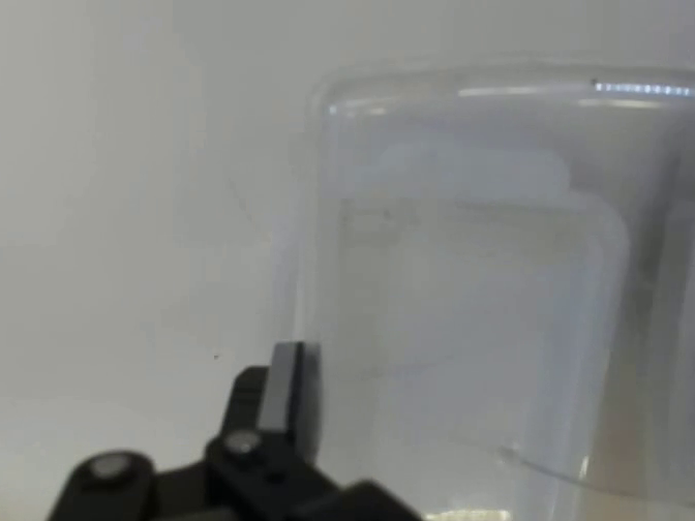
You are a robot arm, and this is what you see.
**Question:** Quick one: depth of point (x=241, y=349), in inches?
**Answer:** 10.2

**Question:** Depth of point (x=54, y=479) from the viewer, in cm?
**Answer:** 26.7

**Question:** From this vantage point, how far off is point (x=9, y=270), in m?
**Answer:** 0.248

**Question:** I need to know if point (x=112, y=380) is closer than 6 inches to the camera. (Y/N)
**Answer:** N

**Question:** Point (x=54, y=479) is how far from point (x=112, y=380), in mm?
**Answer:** 44

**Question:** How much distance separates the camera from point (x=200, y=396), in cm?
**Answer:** 26.1

